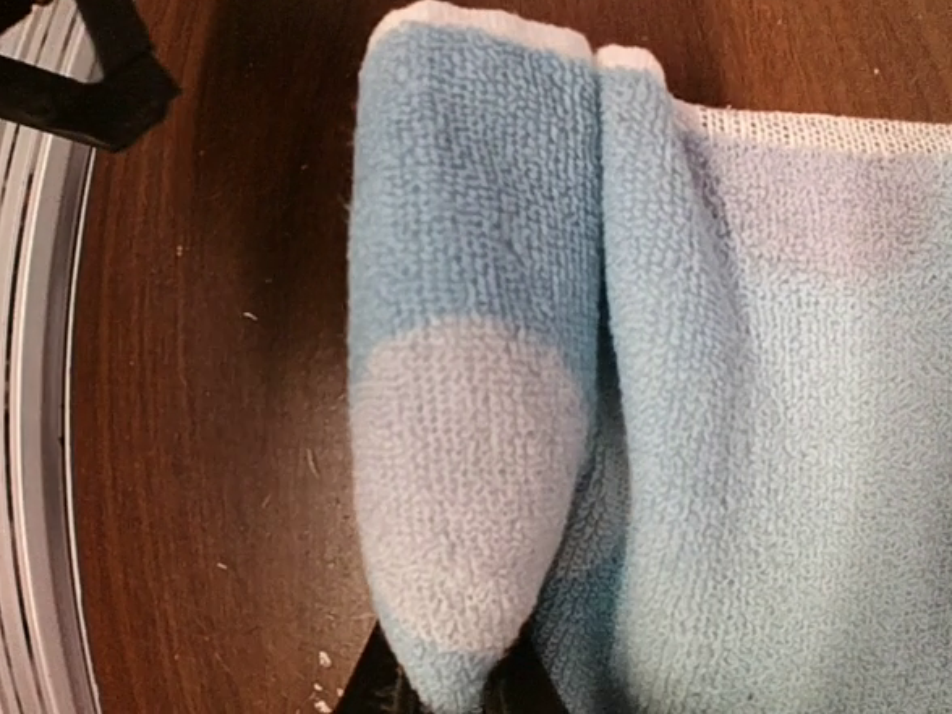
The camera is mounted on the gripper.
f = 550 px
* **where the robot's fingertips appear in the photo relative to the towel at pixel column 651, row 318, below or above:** below
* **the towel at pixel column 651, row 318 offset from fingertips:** 0.027 meters right; 0.059 meters up; 0.003 meters forward
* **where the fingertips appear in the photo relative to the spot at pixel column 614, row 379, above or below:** below
